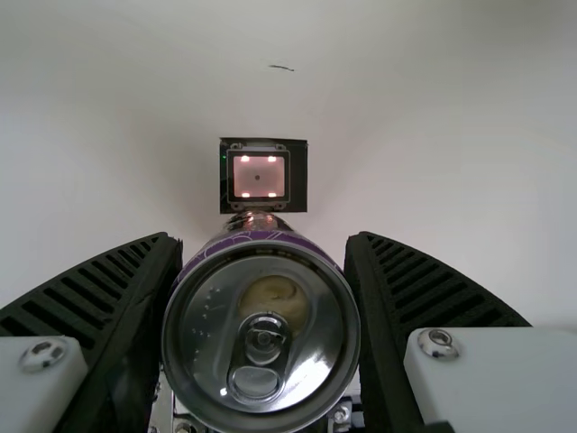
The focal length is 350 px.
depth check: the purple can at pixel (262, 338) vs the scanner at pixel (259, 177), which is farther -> the scanner
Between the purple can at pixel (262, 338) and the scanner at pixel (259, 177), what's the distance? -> 7.7in
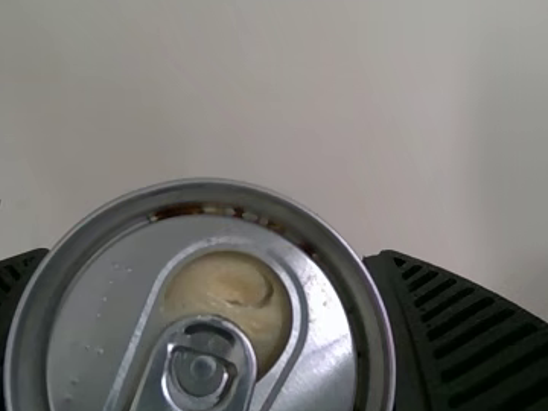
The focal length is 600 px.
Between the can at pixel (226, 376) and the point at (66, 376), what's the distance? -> 1.0in
